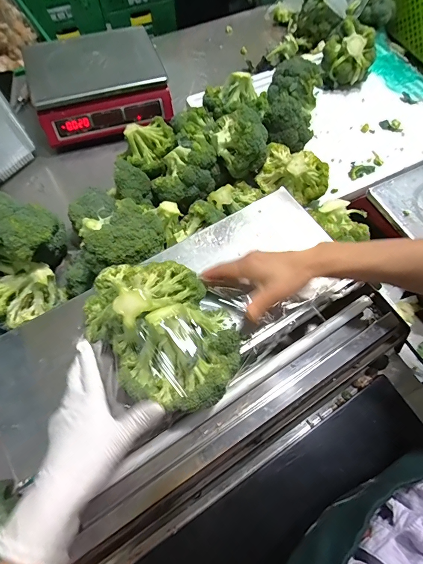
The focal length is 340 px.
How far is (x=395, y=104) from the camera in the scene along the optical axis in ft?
2.57

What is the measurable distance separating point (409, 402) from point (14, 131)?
2.753 ft

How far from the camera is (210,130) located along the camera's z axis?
66.3 cm

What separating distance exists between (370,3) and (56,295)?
99.9cm

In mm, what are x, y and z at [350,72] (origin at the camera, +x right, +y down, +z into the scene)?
(326, -489, 783)

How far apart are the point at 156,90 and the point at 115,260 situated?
0.49m

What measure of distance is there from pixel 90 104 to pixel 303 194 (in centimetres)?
49.3

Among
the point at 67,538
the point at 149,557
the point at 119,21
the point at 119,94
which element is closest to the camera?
the point at 67,538

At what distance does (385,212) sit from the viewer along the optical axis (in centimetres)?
58.1

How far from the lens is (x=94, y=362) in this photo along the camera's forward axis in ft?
1.18

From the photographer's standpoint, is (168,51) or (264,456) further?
(168,51)

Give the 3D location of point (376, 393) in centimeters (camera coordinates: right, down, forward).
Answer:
(21.6, 14.7, 44.0)

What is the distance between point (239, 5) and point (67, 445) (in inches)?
52.17

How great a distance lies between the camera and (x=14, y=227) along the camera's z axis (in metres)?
0.48

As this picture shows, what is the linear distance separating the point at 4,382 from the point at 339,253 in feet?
1.38

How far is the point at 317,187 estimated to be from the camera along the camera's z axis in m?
0.62

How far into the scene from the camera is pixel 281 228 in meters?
0.50

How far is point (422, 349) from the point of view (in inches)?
22.07

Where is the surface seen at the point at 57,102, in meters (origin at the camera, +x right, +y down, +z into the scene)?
(-0.321, -0.375, 0.697)

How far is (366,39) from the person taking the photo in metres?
0.76

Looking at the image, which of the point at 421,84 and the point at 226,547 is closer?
the point at 226,547

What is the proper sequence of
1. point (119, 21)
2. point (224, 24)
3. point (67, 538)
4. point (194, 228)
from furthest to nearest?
point (119, 21)
point (224, 24)
point (194, 228)
point (67, 538)

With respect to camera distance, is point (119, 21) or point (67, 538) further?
point (119, 21)
